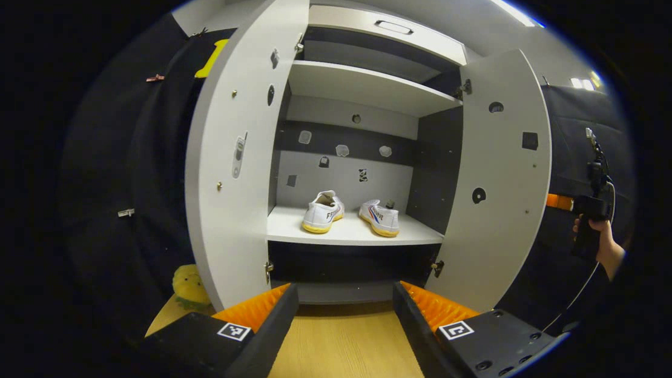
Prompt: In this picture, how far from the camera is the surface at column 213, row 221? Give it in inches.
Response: roughly 6 inches

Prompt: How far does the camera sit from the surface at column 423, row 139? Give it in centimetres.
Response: roughly 61 centimetres

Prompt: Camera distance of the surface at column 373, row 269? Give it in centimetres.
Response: roughly 57 centimetres

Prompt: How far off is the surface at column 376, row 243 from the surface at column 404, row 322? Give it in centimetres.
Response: roughly 32 centimetres

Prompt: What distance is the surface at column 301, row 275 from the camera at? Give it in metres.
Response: roughly 0.50 metres

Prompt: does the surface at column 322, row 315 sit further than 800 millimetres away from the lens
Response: no

